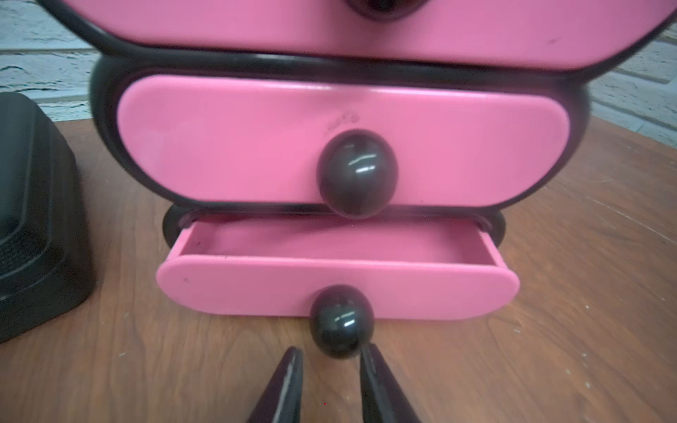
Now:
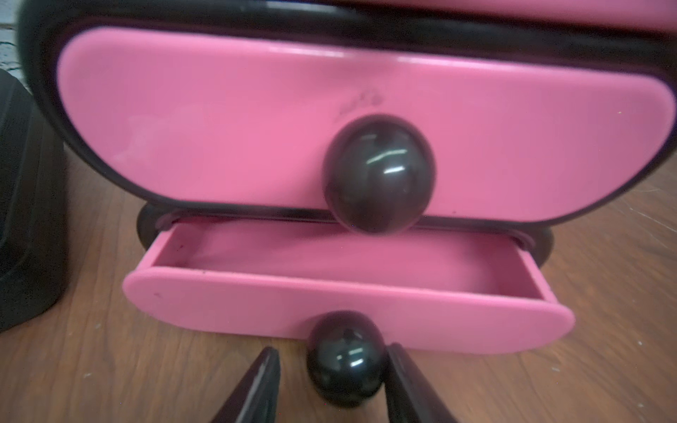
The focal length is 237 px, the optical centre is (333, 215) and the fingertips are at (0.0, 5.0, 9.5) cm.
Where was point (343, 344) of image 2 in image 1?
[339, 309]
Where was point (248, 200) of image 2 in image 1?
[257, 198]
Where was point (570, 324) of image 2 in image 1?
[517, 285]
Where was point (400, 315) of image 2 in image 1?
[384, 286]
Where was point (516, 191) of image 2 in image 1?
[466, 183]
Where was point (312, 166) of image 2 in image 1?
[309, 170]
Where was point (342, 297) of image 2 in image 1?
[337, 272]
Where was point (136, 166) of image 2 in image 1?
[168, 174]
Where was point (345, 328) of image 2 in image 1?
[340, 296]
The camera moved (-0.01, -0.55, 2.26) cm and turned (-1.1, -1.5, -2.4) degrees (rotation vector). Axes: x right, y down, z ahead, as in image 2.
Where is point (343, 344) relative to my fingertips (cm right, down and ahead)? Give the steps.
Match in image 1: (339, 309)
Lens distortion: small
With the camera's turn undone = (339, 309) rotated by (1.1, 1.5, 2.4) degrees = (341, 304)
Shift in y = 304 − 344 = -40 px
Pixels from centre = 304 − 215 = 89 px
Depth = (focal length × move down − pixels from centre × move ahead) ÷ shift = (237 × (-0.55) − 89 × 2.26) ÷ (-40) = (-130.35 − 201.14) ÷ (-40) = -331.49 ÷ (-40) = 8.3 cm
Right of the camera ≈ 0.3 cm
Down from the camera ≈ 4.2 cm
Offset = (right, down, depth) − fingertips = (0.3, 4.2, 8.3) − (0.0, 5.0, 9.5) = (0.3, -0.8, -1.2) cm
Would the fingertips close on that exact spot? maybe
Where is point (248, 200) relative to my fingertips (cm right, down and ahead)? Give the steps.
Match in image 1: (257, 198)
Lens distortion: small
With the camera's turn undone = (257, 198) rotated by (1.1, 1.5, 2.4) degrees = (265, 191)
Shift in x = 265 − 248 = 17 px
Pixels from centre = 265 − 333 = -68 px
Depth = (focal length × move right − pixels from centre × move ahead) ÷ shift = (237 × (-0.01) − (-68) × 2.26) ÷ 17 = (-2.37 − (-153.68)) ÷ 17 = 151.31 ÷ 17 = 8.9 cm
Right of the camera = (x − centre x) × depth ÷ focal length = (248 − 333) × 8.9 ÷ 237 = -3.2 cm
Down from the camera = (y − centre y) × depth ÷ focal length = (200 − 215) × 8.9 ÷ 237 = -0.6 cm
Offset = (right, down, depth) − fingertips = (-3.2, -0.6, 8.9) − (0.0, 5.0, 9.5) = (-3.2, -5.6, -0.6) cm
Would the fingertips close on that exact spot? no
